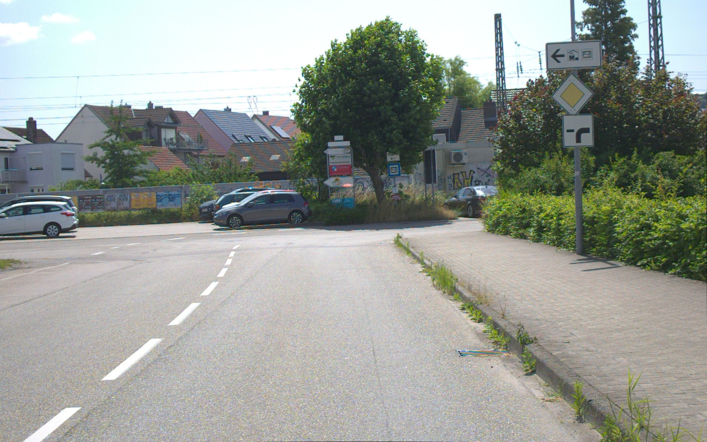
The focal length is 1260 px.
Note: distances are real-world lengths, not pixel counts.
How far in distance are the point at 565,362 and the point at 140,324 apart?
6.93m

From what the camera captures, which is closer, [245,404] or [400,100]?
[245,404]

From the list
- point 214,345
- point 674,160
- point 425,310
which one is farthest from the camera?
point 674,160

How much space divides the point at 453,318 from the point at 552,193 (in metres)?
17.8

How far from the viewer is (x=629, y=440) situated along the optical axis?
6909mm

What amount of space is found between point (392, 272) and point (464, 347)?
11130mm

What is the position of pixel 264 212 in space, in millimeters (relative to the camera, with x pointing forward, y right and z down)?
(54049, -3686, -164)

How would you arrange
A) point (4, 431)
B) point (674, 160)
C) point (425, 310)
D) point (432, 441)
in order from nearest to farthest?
1. point (432, 441)
2. point (4, 431)
3. point (425, 310)
4. point (674, 160)

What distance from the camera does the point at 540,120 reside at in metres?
37.3

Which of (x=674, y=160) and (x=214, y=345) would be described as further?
(x=674, y=160)

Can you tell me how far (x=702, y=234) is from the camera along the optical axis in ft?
53.6

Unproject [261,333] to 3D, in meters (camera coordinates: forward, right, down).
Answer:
(13.89, -0.98, 1.28)

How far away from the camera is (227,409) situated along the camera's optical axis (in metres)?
8.93

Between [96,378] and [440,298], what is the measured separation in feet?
25.4

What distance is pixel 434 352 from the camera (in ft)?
39.1

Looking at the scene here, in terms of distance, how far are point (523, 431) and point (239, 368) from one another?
375cm

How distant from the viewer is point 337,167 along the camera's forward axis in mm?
57485

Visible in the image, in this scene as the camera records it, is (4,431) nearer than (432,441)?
No

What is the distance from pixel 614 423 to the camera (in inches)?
299

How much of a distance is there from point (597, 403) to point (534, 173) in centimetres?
2740

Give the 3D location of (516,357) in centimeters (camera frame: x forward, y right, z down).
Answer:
(1150, 150, 128)

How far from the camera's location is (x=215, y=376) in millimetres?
10685

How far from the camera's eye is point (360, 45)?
56.7 metres
